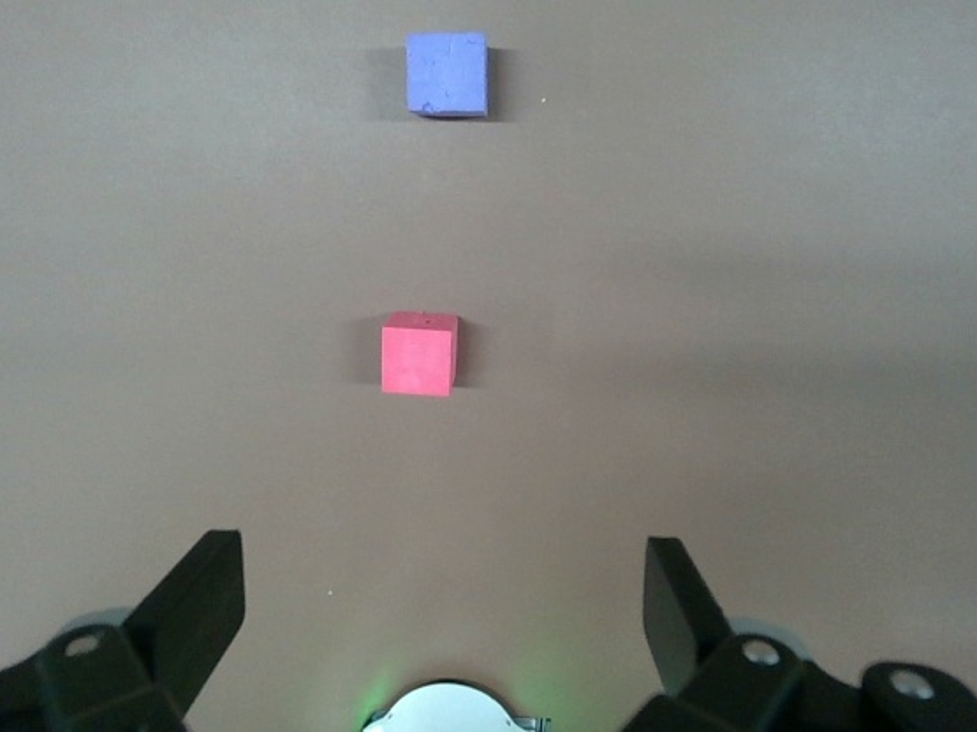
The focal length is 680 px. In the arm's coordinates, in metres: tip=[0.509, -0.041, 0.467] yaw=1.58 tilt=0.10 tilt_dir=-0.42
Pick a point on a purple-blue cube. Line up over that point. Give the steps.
Purple-blue cube: at (444, 62)
Going straight down, the gripper lands at: (498, 293)
Offset right in the picture ~ -0.037 m
Offset up in the picture ~ 0.191 m
Picture right, in the arm's axes = (cos(yaw), sin(yaw)) = (cos(1.58), sin(1.58)) = (-0.009, 1.000)
Picture up, in the arm's axes = (-sin(yaw), cos(yaw)) = (-1.000, -0.009)
Move = offset right * picture right + offset up * picture up = -0.037 * (-0.009, 1.000) + 0.191 * (-1.000, -0.009) = (-0.191, -0.039) m
New position = tip + move = (0.509, -0.041) + (-0.191, -0.039) = (0.318, -0.080) m
Length of the move = sqrt((-0.191)**2 + (-0.039)**2) = 0.195 m
Already lined up (within 0.02 m)? 0.195 >= 0.02, so no
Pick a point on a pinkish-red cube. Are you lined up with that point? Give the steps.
Pinkish-red cube: at (418, 340)
Going straight down, the gripper lands at: (498, 293)
Offset right in the picture ~ -0.067 m
Offset up in the picture ~ -0.030 m
Picture right, in the arm's axes = (cos(yaw), sin(yaw)) = (cos(1.58), sin(1.58)) = (-0.009, 1.000)
Picture up, in the arm's axes = (-sin(yaw), cos(yaw)) = (-1.000, -0.009)
Move = offset right * picture right + offset up * picture up = -0.067 * (-0.009, 1.000) + (-0.030) * (-1.000, -0.009) = (0.031, -0.067) m
New position = tip + move = (0.509, -0.041) + (0.031, -0.067) = (0.540, -0.108) m
Length of the move = sqrt(0.031**2 + (-0.067)**2) = 0.074 m
Lined up (within 0.02 m)? 0.074 >= 0.02, so no
